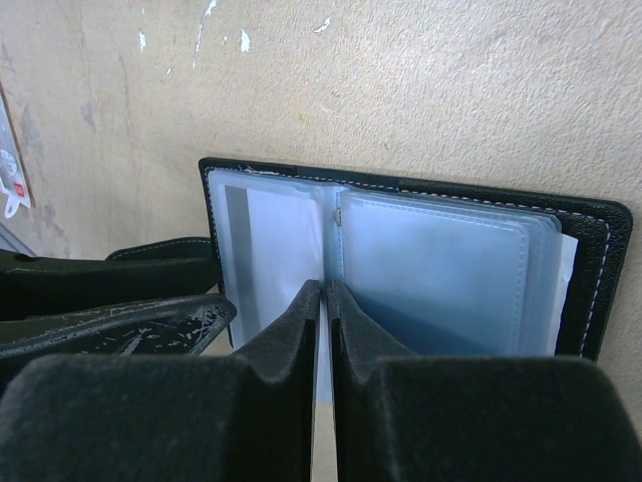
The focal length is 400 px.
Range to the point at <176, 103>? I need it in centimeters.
18.2 centimeters
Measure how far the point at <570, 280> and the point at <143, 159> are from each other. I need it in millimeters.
209 millimeters
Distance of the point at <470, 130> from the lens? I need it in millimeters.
105 millimeters
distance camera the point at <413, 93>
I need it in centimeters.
11.2 centimeters
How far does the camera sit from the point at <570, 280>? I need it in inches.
3.7 inches
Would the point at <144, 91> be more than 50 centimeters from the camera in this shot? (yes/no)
no
